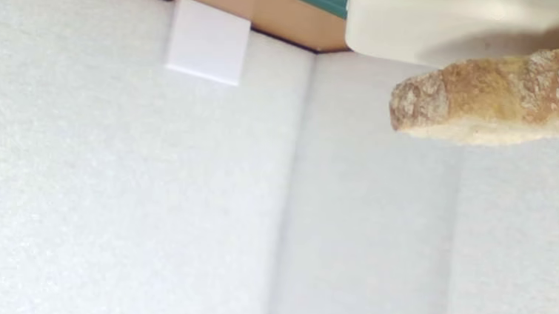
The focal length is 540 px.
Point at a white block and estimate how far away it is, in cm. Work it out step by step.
Pixel: (209, 34)
Edges: (171, 31), (245, 51)
Span in the image = √((245 − 171)² + (51 − 31)²) = 77 px
Actual span ≈ 7.9 cm
Depth = focal length × actual span ÷ span in the image = 540 × 7.9 ÷ 77 = 55.4 cm
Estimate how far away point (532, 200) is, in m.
0.408
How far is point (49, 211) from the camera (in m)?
0.467
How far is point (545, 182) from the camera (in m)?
0.404
